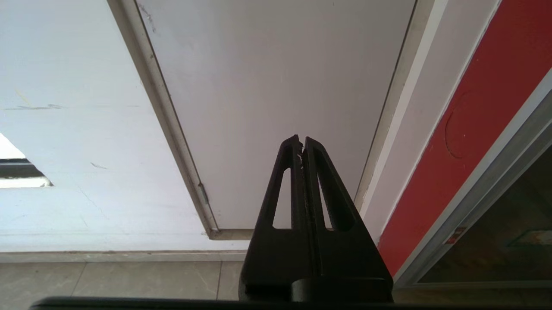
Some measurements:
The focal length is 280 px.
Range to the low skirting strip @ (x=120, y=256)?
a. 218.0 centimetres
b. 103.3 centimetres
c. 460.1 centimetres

b

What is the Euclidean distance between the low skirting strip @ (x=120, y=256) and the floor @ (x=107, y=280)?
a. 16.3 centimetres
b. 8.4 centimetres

b

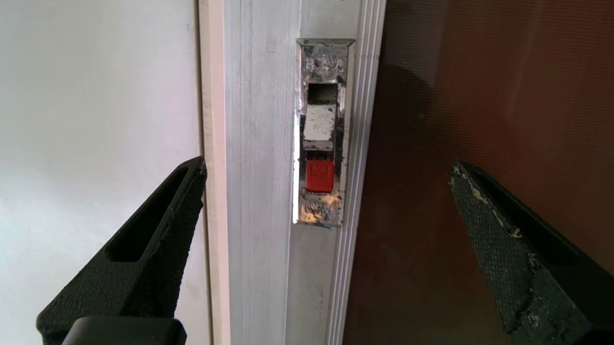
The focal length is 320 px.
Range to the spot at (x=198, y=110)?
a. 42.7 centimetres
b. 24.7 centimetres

a

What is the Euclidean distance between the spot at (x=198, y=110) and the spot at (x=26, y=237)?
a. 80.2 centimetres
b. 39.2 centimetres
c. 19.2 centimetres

b

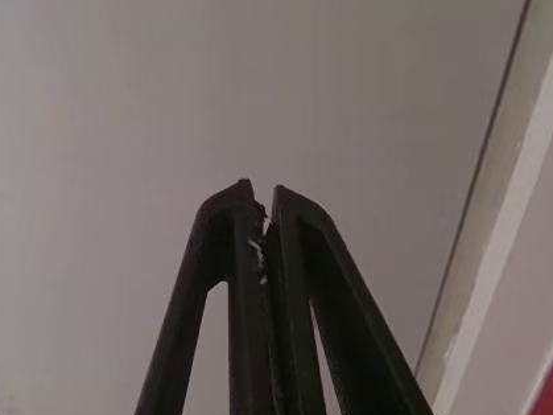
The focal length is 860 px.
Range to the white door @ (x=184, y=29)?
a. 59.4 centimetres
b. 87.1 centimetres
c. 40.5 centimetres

a

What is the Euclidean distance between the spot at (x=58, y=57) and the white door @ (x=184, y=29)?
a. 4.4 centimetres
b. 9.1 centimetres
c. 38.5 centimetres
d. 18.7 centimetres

b

